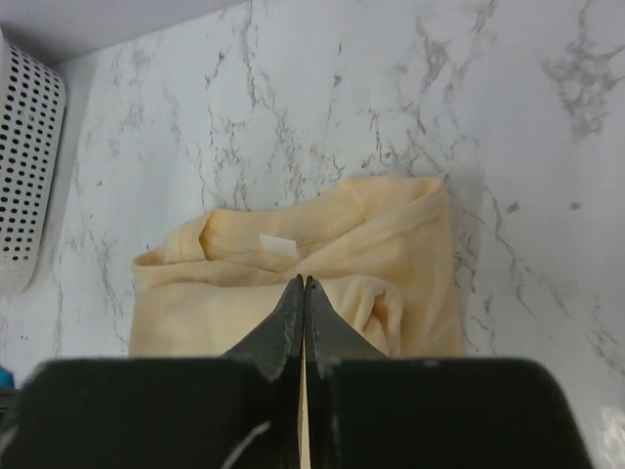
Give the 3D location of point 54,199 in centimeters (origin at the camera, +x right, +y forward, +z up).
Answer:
(-32.8, 48.4, 4.6)

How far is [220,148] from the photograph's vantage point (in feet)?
1.078

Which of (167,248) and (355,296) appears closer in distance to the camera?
(355,296)

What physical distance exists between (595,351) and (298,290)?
0.145 metres

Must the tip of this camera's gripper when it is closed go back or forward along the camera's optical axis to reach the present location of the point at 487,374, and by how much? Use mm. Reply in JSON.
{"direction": "back", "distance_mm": 116}

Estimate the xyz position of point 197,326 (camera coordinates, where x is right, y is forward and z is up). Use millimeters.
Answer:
(-77, 261, -63)

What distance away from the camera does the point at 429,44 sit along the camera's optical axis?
23.8cm

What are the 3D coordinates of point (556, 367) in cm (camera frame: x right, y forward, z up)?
(11.7, 17.9, -6.3)

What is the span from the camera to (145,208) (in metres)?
0.375

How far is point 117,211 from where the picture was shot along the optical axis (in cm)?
40.2

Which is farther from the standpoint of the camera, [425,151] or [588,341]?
[425,151]

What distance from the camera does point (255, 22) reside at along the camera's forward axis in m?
0.328

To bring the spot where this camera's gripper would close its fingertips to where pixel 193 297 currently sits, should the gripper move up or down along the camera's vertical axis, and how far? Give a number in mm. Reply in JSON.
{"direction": "down", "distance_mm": 24}

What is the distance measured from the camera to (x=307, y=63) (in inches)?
11.41

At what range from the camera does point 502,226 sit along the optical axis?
201mm

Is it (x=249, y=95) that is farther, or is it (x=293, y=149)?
(x=249, y=95)

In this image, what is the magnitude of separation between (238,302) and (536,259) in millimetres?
173

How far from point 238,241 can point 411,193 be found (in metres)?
0.137

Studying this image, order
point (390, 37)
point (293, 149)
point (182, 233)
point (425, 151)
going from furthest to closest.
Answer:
point (182, 233)
point (293, 149)
point (390, 37)
point (425, 151)

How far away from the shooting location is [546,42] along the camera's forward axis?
20.2 cm

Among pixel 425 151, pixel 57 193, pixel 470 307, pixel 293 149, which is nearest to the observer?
pixel 470 307

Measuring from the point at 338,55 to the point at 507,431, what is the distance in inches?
11.23

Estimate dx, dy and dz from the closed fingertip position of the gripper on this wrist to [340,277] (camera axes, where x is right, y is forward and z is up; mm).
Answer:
(19, 70, -4)

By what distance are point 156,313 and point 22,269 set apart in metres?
0.295

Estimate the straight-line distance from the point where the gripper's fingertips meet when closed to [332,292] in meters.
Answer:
0.050

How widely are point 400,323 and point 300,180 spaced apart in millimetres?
132

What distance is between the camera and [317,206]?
0.259 metres
